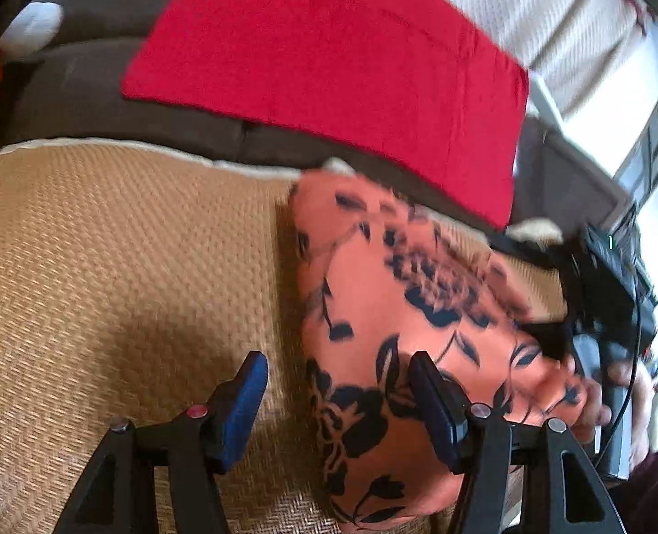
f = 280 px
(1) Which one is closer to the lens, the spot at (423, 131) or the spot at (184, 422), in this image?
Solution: the spot at (184, 422)
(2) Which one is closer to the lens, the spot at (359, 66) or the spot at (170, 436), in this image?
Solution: the spot at (170, 436)
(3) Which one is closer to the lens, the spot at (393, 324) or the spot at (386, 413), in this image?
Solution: the spot at (386, 413)
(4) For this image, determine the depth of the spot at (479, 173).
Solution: 57.2 centimeters
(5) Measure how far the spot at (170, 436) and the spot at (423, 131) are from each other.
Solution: 58.6 centimeters
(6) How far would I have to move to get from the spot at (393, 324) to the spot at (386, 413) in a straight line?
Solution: 4.4 centimeters
